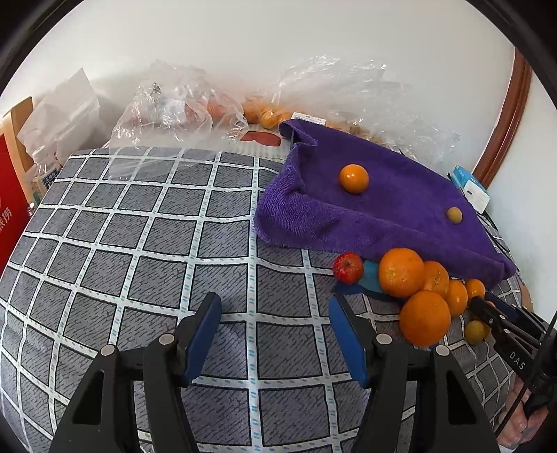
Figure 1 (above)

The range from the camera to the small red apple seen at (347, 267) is 14.0 centimeters.
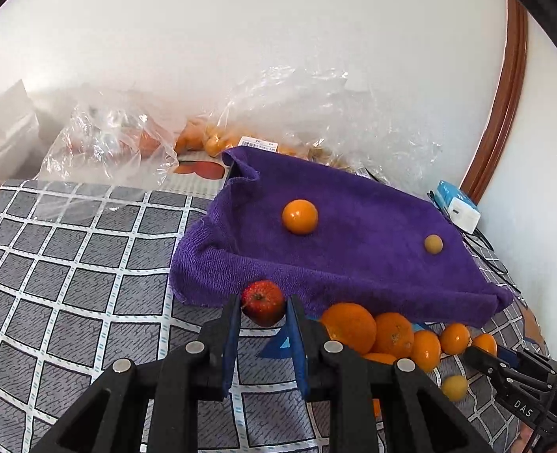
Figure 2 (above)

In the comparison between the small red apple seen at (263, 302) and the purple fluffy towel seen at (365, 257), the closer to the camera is the small red apple.
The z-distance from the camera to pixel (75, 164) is 19.3 centimeters.
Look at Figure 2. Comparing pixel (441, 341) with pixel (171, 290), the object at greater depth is pixel (441, 341).
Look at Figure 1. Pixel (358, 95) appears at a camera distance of 32.3 centimeters.
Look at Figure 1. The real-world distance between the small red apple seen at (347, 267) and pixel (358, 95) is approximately 37.1 centimeters.
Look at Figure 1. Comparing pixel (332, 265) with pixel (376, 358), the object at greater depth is pixel (332, 265).
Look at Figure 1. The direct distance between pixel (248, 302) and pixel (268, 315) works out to 1.4 centimeters.
